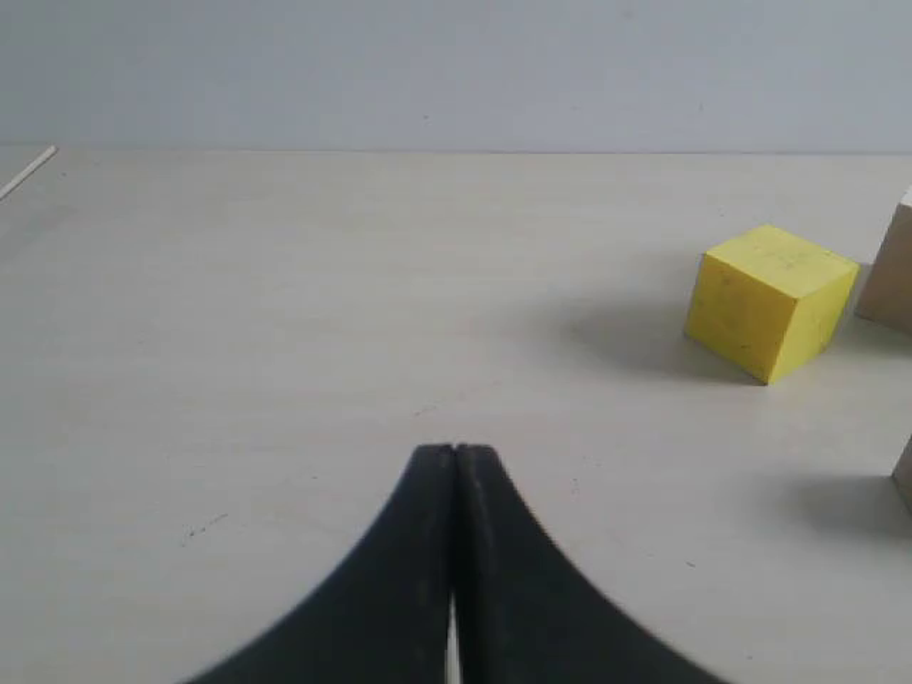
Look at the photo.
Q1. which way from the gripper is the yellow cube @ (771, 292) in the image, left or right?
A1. right

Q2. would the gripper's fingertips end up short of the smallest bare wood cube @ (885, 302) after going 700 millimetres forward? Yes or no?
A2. no

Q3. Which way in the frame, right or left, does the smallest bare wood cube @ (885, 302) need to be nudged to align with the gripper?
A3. left

